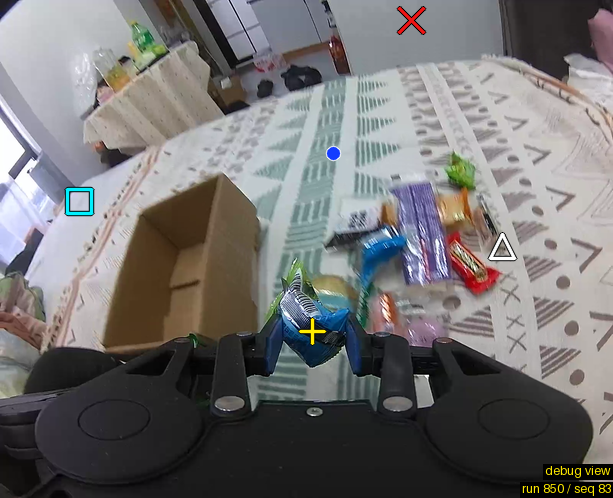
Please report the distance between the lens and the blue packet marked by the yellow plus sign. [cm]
Roughly 12.7 cm.
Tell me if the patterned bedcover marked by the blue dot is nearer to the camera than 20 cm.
No
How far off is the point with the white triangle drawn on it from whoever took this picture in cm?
Looks like 24.7 cm.
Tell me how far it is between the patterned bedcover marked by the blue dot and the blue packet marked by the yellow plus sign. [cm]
It comes to 36.3 cm.
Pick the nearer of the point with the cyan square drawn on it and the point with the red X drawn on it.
That would be the point with the cyan square drawn on it.
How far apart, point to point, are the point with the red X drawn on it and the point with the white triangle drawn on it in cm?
148.2 cm
